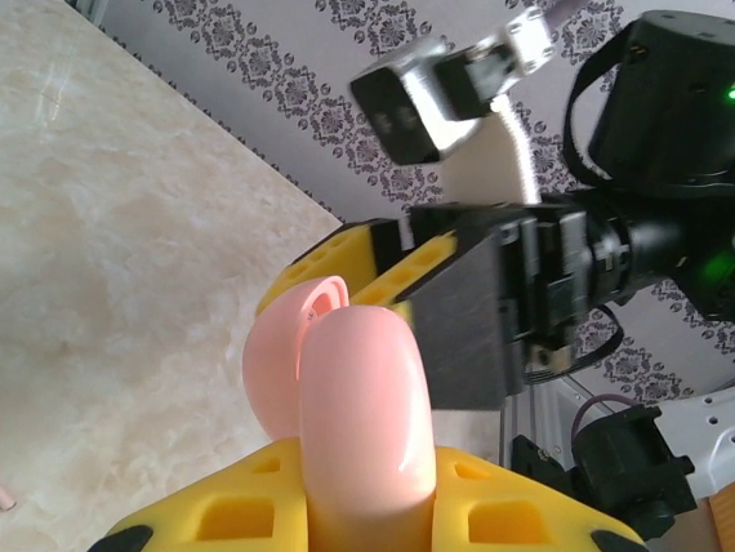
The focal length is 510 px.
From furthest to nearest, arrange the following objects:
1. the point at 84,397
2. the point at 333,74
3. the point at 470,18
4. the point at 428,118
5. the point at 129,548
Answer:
the point at 333,74 → the point at 470,18 → the point at 84,397 → the point at 428,118 → the point at 129,548

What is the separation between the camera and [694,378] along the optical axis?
0.699m

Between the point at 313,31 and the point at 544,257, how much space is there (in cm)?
55.4

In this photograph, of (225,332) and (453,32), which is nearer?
(225,332)

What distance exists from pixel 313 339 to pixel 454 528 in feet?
0.113

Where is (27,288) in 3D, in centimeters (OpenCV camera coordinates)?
(-22.3, 0.8, 33.0)

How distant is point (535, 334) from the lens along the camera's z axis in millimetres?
182

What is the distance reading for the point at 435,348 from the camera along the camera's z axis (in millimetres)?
153

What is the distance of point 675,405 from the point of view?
39.1 cm

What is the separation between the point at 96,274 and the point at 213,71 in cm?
41.3

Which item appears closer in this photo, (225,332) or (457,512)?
(457,512)

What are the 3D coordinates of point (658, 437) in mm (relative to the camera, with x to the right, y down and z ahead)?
(224, 125, 384)

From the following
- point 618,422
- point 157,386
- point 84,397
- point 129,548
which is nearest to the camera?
point 129,548

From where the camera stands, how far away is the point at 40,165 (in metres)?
0.411

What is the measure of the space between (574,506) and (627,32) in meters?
0.200

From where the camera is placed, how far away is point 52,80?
49.5cm

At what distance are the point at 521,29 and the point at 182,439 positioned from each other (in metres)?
0.295

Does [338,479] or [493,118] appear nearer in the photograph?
[338,479]

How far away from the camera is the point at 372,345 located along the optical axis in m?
0.077

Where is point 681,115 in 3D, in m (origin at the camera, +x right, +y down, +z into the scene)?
(0.118, -0.060, 0.190)

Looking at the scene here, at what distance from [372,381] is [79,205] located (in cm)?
41.3

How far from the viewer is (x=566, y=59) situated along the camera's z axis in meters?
0.572

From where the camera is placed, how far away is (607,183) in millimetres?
229
